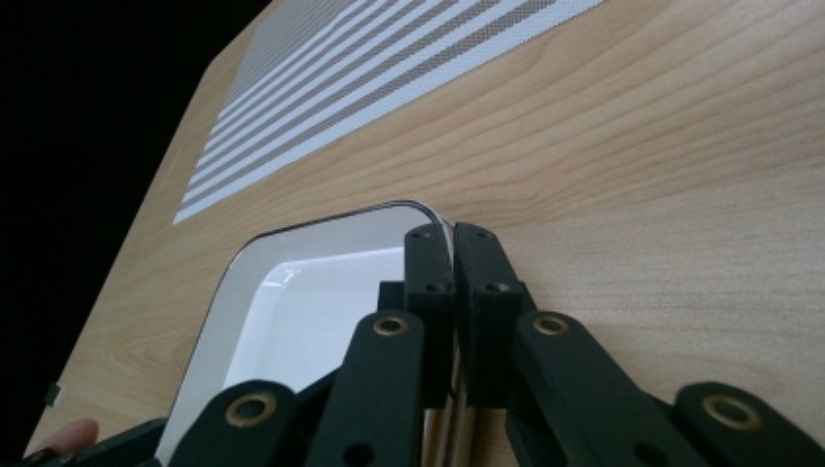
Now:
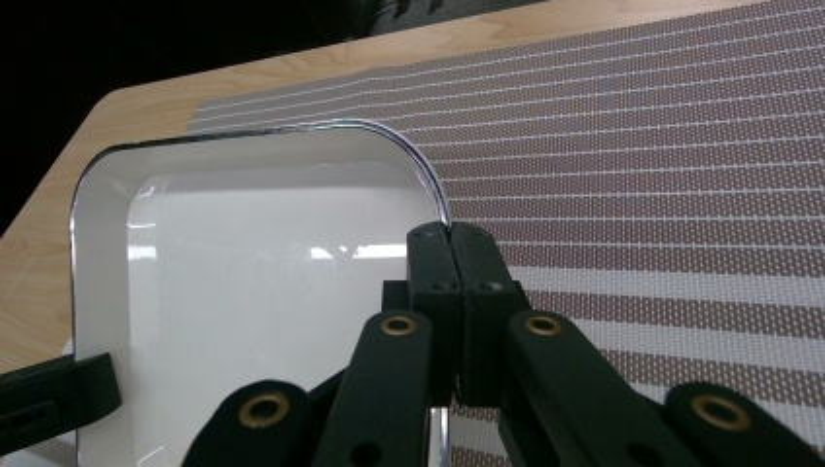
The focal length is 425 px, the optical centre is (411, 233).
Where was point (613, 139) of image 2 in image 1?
out of view
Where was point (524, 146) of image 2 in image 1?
out of view
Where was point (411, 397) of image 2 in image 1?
on the gripper
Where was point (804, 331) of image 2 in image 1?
out of view
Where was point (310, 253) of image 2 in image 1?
out of view
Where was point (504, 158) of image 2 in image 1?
out of view
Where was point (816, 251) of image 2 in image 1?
out of view
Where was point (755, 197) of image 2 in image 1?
out of view
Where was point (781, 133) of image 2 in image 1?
out of view
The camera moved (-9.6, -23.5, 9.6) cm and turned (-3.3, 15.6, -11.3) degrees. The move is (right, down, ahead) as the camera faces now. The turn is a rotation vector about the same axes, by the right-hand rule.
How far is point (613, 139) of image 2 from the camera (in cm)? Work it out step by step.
In image 1: out of view, so can't triangulate
Depth by eye ~ 20.7 cm
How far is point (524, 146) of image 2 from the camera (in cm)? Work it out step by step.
In image 1: out of view, so can't triangulate
Depth by eye ~ 22.5 cm
